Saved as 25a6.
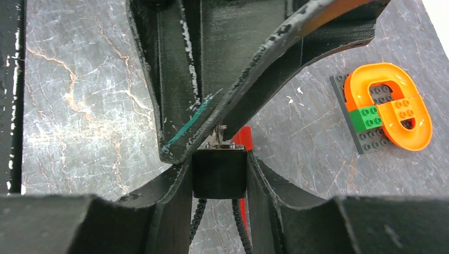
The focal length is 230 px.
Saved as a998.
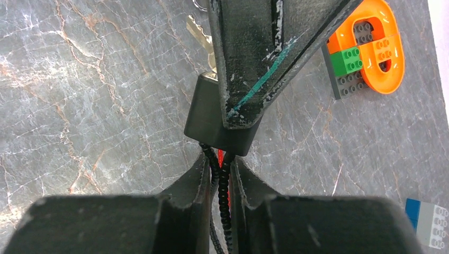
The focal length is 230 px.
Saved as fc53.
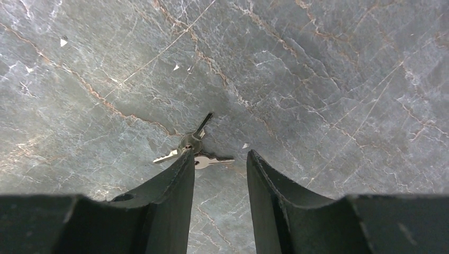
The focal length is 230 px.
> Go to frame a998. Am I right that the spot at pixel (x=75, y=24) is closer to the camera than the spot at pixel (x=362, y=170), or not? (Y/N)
Y
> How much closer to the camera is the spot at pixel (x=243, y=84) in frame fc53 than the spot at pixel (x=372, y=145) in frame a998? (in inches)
8.4 inches
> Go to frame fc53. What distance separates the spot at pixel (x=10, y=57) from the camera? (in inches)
4.5 inches
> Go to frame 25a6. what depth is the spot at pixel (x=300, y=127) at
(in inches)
12.8 inches
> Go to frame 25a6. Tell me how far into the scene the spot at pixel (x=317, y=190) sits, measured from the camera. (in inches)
12.0 inches
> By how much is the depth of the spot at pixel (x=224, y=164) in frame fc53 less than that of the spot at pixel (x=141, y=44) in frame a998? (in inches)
2.4 inches
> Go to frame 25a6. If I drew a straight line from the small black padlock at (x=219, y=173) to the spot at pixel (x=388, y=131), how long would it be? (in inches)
12.0 inches
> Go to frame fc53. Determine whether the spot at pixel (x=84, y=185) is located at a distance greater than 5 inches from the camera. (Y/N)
Y
